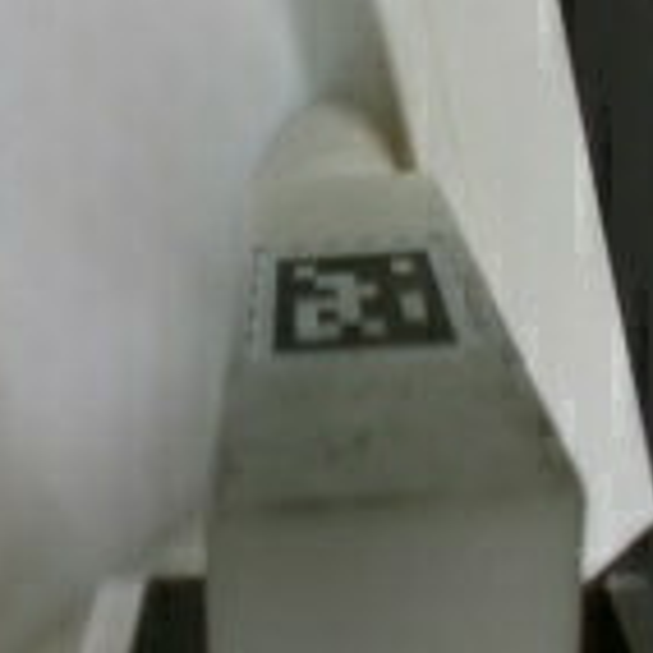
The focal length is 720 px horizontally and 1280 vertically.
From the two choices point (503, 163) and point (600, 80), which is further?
point (600, 80)

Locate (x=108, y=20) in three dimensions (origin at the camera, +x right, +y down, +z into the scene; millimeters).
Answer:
(-43, -34, 141)

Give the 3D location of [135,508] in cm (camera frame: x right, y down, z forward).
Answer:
(-4.2, 2.2, 16.1)

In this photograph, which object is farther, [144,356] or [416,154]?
[144,356]

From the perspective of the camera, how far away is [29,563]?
16.2 centimetres

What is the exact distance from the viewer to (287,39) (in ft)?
0.471

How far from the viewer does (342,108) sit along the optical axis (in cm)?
14.4

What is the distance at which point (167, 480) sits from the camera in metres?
0.160

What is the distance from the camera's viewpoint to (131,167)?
14.7 cm

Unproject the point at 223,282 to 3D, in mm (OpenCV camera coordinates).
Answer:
(-22, -5, 152)

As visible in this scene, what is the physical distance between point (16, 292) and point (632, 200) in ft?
0.430

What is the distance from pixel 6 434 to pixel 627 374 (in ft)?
0.411

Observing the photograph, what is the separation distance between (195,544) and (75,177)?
0.052m

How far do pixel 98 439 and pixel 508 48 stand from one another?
96 mm

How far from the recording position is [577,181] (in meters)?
0.126

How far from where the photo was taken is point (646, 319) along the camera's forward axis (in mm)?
163

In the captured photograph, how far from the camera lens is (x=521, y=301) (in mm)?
129

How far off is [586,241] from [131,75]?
0.289ft

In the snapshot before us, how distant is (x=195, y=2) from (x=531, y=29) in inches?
2.52

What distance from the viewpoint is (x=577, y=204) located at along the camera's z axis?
0.126 meters

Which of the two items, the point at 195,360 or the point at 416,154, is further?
the point at 195,360
